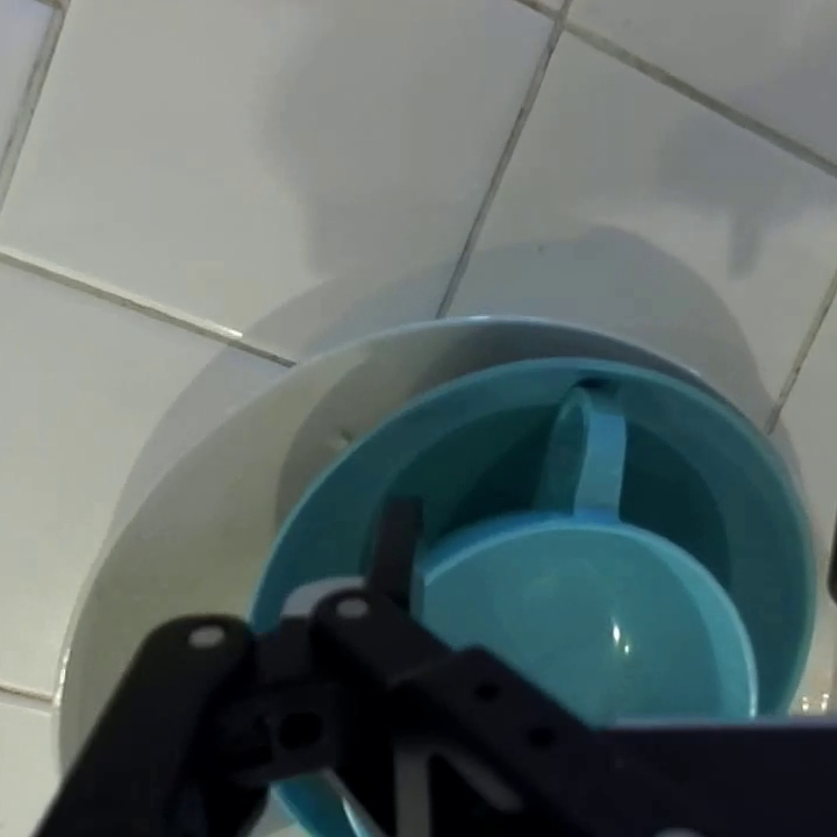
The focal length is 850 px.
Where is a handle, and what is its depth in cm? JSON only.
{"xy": [582, 472], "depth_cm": 19.4}
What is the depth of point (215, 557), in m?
0.221
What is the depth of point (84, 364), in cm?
21.9
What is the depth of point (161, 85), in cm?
20.9
